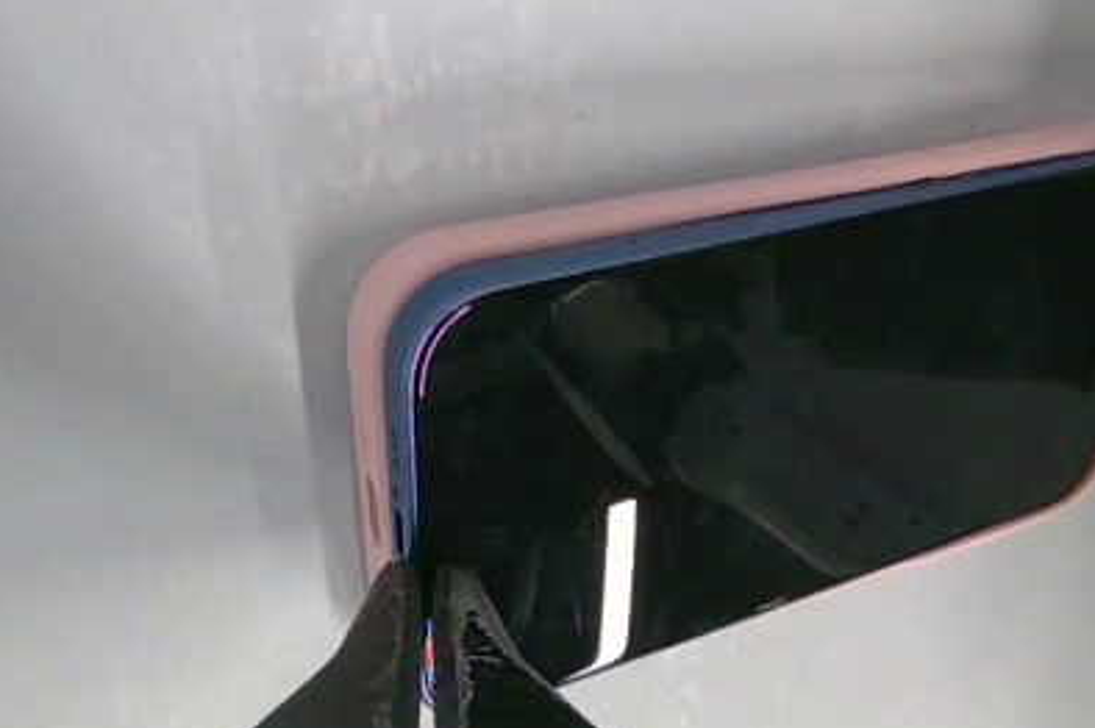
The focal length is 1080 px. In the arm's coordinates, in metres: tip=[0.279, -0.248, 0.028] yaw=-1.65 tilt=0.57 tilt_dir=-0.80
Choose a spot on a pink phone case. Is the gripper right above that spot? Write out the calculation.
Pink phone case: pixel (415, 262)
Where the gripper would land: (396, 539)
Error right in the image: about 0.003 m
Error up in the image: about 0.042 m
Image right, in the arm's axes = (cos(yaw), sin(yaw)) = (cos(-1.65), sin(-1.65)) = (-0.079, -0.997)
Image up, in the arm's axes = (-sin(yaw), cos(yaw)) = (0.997, -0.079)
Move = error right * image right + error up * image up = 0.003 * (-0.079, -0.997) + 0.042 * (0.997, -0.079) = (0.042, -0.006) m
Target = tip + move = (0.279, -0.248) + (0.042, -0.006) = (0.321, -0.254) m
Distance to move = sqrt(0.042^2 + (-0.006)^2) = 0.042 m
Lined up (within 0.02 m)? 0.042 >= 0.02, so no
